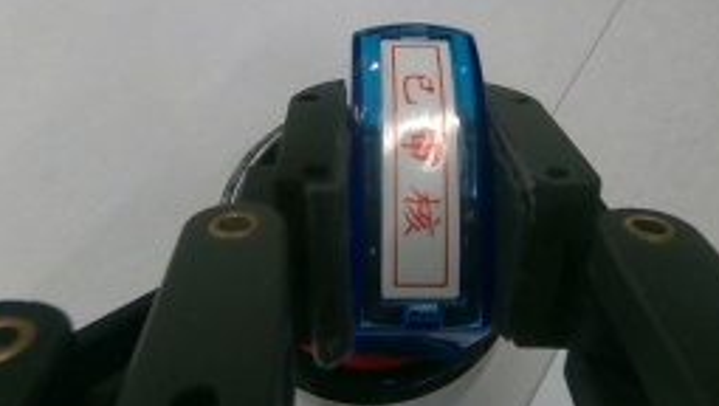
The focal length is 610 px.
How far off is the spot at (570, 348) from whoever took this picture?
3.5 inches
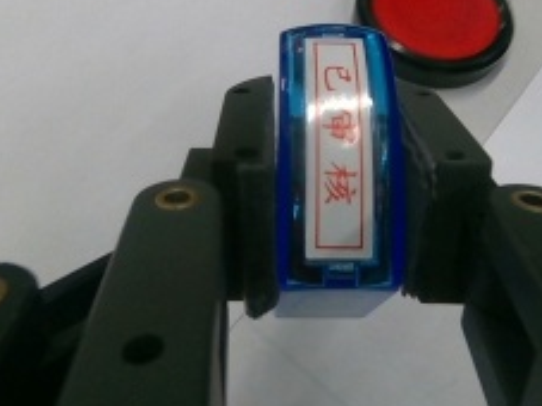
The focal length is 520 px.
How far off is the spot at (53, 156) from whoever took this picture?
7.7 inches
